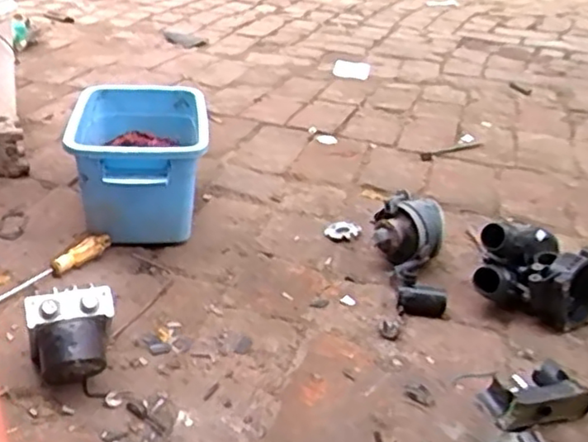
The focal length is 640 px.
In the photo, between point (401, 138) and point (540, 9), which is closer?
point (401, 138)

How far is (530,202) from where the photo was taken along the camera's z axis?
1.11m

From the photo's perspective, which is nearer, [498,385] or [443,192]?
[498,385]

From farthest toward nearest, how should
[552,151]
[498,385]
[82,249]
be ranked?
[552,151], [82,249], [498,385]

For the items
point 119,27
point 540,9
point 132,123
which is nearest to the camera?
point 132,123

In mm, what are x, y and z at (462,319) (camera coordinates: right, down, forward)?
(208, 121, 831)

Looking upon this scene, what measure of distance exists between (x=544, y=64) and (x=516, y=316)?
1.27m

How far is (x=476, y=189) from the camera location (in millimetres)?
1164

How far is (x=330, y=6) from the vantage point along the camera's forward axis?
272.2 cm

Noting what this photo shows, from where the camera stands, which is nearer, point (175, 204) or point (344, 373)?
point (344, 373)

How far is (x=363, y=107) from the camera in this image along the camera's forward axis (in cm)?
154.9

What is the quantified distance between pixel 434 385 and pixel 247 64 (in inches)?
54.06

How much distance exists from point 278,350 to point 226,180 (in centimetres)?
46.9

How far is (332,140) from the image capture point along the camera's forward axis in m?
1.37

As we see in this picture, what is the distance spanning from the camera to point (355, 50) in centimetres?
210.2

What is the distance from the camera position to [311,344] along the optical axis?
2.507ft

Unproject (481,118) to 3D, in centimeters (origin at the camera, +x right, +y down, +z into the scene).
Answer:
(42.5, -23.4, 149.4)

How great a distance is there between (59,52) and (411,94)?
1028 millimetres

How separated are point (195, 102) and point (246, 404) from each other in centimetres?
54.8

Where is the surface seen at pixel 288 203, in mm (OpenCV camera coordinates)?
(-10, -30, 1089)

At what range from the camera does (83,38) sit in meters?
2.04

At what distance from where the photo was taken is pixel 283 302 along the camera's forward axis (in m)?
0.84

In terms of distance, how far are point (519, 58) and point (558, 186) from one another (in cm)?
100.0
